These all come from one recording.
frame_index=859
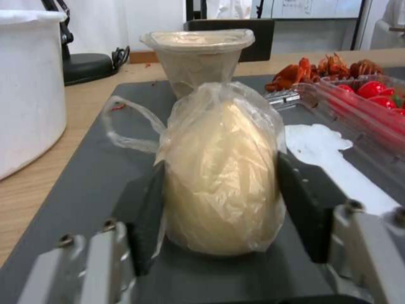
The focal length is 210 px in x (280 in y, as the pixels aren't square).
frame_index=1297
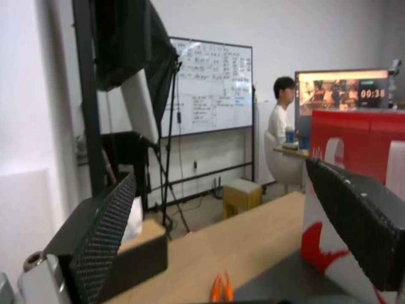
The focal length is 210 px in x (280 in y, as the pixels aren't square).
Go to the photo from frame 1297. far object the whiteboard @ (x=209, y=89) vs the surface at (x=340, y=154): the whiteboard @ (x=209, y=89)
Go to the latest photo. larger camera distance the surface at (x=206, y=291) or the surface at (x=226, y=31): the surface at (x=226, y=31)
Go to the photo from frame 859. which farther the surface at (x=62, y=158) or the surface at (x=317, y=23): the surface at (x=317, y=23)
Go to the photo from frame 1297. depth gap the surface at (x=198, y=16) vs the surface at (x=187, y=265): 2.057 m
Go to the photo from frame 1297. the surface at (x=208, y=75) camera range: 2.651 m
